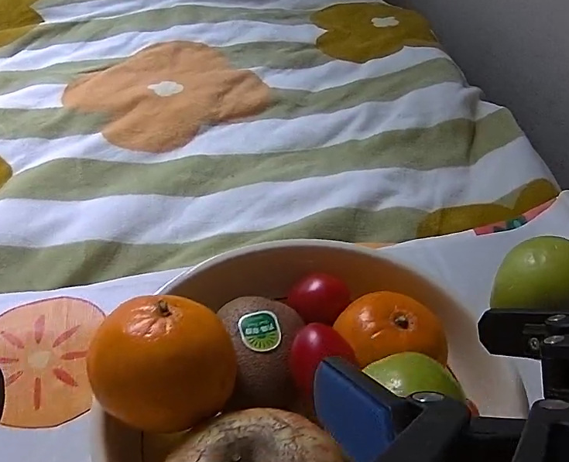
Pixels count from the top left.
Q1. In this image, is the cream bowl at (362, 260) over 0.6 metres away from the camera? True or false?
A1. False.

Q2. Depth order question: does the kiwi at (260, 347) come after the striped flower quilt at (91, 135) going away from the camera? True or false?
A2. False.

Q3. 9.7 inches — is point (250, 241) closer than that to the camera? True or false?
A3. False.

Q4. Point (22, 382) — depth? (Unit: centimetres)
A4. Roughly 26.6 centimetres.

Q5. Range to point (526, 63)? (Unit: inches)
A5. Roughly 37.0 inches.

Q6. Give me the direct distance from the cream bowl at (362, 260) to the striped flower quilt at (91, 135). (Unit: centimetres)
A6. Roughly 50.6 centimetres.

